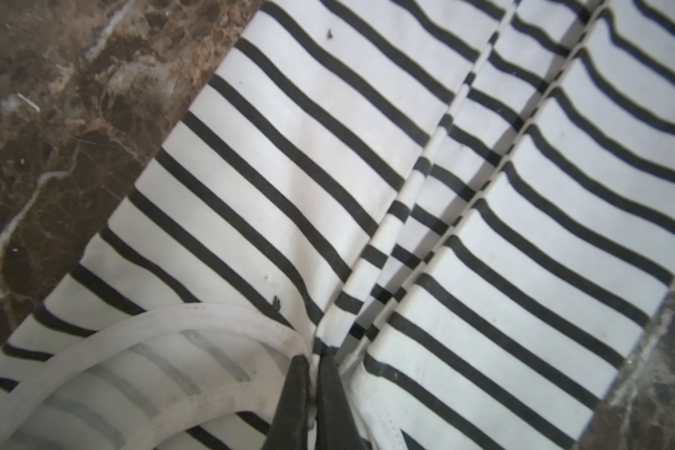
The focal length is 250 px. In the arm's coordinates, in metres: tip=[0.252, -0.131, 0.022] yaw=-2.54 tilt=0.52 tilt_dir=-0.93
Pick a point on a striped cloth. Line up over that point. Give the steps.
Striped cloth: pixel (401, 202)
Going straight down, the gripper lands at: (312, 361)
Gap right in the picture ≈ 0.036 m
Gap up in the picture ≈ 0.059 m
Picture right, in the arm's axes = (cos(yaw), sin(yaw)) = (cos(-2.54), sin(-2.54)) = (-0.824, -0.566)
Picture up, in the arm's axes = (-sin(yaw), cos(yaw)) = (0.566, -0.824)
Move = gap right × picture right + gap up × picture up = 0.036 × (-0.824, -0.566) + 0.059 × (0.566, -0.824) = (0.004, -0.069) m
New position = tip + move = (0.252, -0.131) + (0.004, -0.069) = (0.256, -0.200) m
Length of the move = √(0.004² + (-0.069)²) = 0.069 m
Lined up already (within 0.02 m)? 0.069 ≥ 0.02, so no
